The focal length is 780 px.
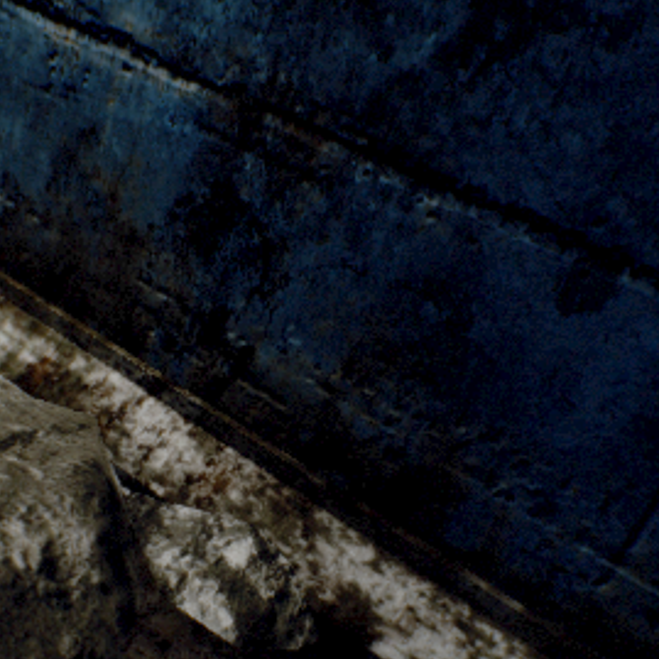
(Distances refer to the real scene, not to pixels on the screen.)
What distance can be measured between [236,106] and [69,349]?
0.52 meters

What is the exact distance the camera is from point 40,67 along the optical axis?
134 centimetres

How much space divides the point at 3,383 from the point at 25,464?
0.34m

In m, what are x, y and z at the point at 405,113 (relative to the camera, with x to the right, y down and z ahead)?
(0.09, -0.26, 1.02)

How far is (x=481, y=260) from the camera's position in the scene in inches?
39.2

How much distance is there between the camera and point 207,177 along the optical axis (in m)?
1.19

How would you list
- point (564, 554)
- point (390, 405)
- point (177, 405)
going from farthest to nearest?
point (177, 405) > point (390, 405) > point (564, 554)

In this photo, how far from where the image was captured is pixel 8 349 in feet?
4.55

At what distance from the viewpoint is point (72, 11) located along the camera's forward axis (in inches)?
50.5

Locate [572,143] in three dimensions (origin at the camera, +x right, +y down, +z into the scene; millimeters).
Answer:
(266, -201, 928)

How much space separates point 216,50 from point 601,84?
531 mm

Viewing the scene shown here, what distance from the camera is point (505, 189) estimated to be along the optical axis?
971mm

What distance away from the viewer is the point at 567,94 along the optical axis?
3.04 feet

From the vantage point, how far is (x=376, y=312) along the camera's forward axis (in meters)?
1.08

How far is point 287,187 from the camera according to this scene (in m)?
1.12

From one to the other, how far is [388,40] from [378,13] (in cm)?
3

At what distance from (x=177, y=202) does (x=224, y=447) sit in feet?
1.26

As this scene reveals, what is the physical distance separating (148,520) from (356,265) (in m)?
0.50

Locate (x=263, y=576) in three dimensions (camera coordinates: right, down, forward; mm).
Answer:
(-96, 356, 1081)

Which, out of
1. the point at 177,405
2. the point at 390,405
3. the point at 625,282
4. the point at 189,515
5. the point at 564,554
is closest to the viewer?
the point at 625,282

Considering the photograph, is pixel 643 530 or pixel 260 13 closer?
pixel 643 530

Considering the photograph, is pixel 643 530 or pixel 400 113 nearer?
pixel 643 530
